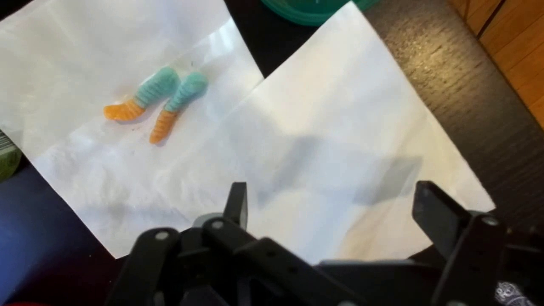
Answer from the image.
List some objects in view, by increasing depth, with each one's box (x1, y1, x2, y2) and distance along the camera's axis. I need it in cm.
1. blue orange gummy worm: [150, 73, 208, 144], 19.1 cm
2. blue orange gummy worm: [103, 67, 180, 121], 19.2 cm
3. white paper sheet: [0, 0, 493, 263], 20.4 cm

